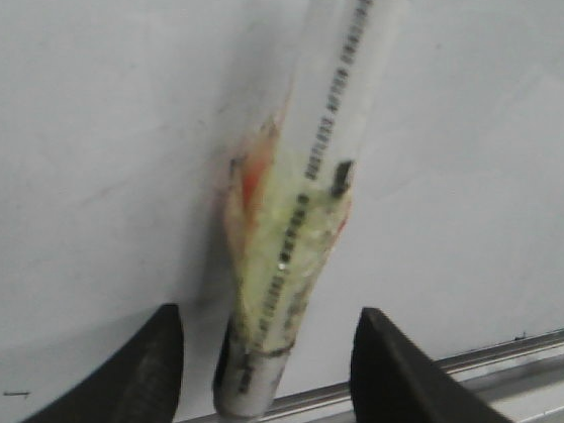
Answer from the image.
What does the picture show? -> A blurry, long pale object with a row of dark marks and orange-red patches lies over a grey surface, with two dark gripper fingertips at the bottom.
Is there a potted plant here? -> No, there is no potted plant in view.
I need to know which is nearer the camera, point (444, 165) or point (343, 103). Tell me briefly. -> The nearer one is point (343, 103).
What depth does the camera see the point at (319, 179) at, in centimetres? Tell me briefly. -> It's 8.1 centimetres away.
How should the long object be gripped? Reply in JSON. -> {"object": "long pale object with dark marks", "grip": "close the fingers across its narrow width", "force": "gentle, as its material is unclear"}
